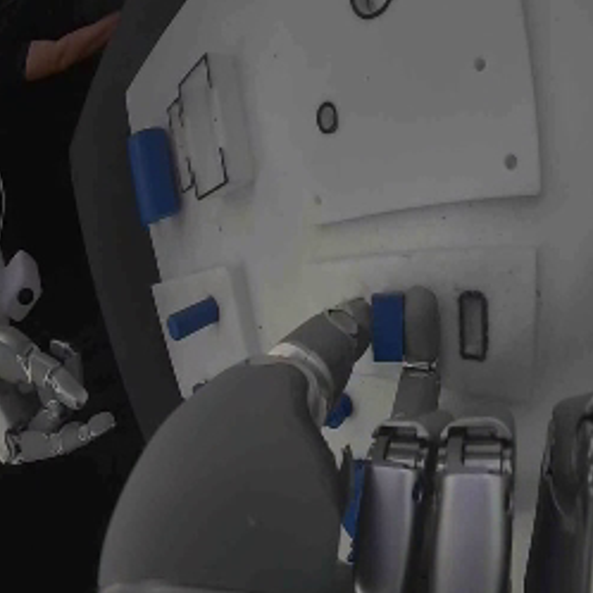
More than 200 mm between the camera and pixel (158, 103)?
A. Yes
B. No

A. Yes

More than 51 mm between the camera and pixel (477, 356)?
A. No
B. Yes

B. Yes

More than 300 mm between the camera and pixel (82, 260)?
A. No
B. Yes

B. Yes

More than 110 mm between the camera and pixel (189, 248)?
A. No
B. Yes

B. Yes

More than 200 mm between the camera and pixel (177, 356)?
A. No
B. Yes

B. Yes

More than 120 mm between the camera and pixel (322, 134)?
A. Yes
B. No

A. Yes

